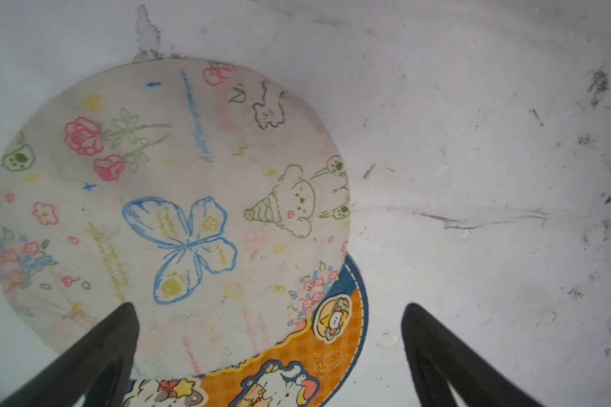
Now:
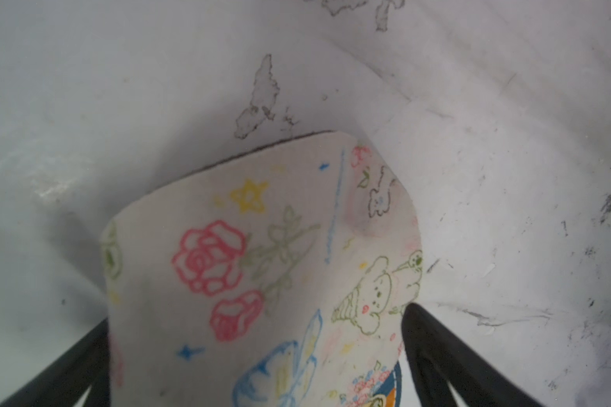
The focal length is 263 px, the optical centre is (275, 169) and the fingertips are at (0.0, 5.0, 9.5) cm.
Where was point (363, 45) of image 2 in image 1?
out of view
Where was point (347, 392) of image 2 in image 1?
[296, 289]
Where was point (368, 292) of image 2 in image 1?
[288, 198]
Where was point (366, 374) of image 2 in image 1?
[312, 274]
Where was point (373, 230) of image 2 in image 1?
[272, 140]
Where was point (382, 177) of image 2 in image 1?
[266, 91]
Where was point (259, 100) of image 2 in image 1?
[145, 45]
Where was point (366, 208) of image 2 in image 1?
[253, 121]
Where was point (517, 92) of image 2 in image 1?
out of view
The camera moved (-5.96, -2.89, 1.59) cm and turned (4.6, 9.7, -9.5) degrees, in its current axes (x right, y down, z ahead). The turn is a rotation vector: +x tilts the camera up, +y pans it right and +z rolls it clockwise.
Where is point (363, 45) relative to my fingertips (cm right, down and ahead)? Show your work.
Same point in image 1: out of view, so can't triangulate
Depth by eye ≈ 9.7 cm
Right of the camera ≈ 3.3 cm
Down from the camera ≈ -4.3 cm
Offset = (right, down, depth) − fingertips = (3.3, -4.3, 9.7) − (0.0, 5.0, 9.5) = (3.3, -9.3, 0.2) cm
Between the fingers? no
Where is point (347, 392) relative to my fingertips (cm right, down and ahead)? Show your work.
Same point in image 1: (296, 289)
Lens distortion: small
Corrected for the turn = (296, 289) rotated by (-4.6, -9.7, 9.5) degrees = (229, 315)
Shift in x = 229 − 347 = -118 px
Pixels from centre = 229 − 275 = -46 px
Depth = (focal length × move right − pixels from centre × move ahead) / shift = (263 × (-5.96) − (-46) × 1.59) / (-118) = (-1567.48 − (-73.14)) / (-118) = -1494.34 / (-118) = 12.7 cm
Right of the camera ≈ 3.5 cm
Down from the camera ≈ 10.1 cm
Offset = (right, down, depth) − fingertips = (3.5, 10.1, 12.7) − (0.0, 5.0, 9.5) = (3.5, 5.1, 3.2) cm
Between the fingers? no
